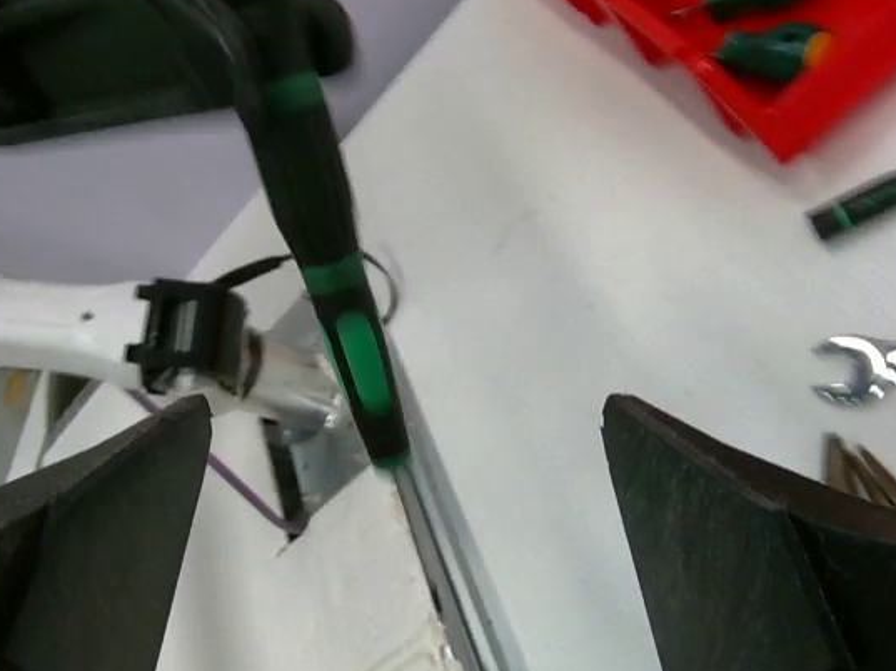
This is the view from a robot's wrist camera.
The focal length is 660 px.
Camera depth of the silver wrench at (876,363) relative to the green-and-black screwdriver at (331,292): farther.
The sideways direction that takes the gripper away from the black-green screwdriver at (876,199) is left.
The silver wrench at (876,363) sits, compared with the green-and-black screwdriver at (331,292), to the right in the photo.
